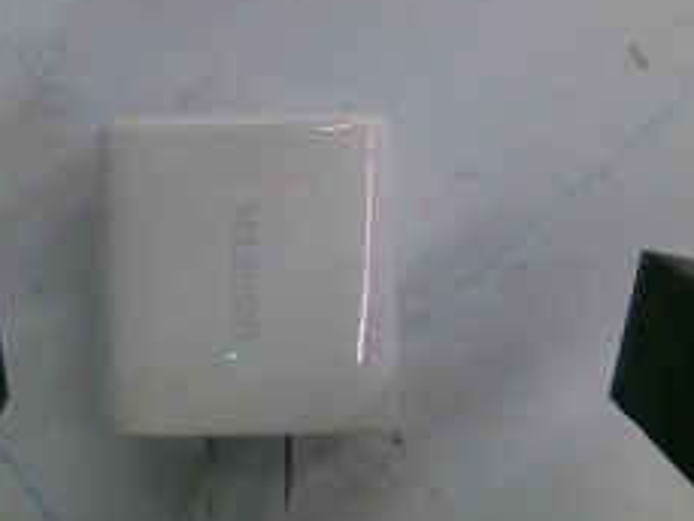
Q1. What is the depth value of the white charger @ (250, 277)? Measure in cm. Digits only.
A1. 9.5

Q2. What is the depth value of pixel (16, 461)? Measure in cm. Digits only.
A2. 11.5

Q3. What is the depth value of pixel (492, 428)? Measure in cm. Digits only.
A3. 12.7

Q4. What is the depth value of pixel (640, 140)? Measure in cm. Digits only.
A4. 13.5

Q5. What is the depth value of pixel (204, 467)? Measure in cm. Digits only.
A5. 12.0

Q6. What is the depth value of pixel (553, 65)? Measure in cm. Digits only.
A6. 13.3

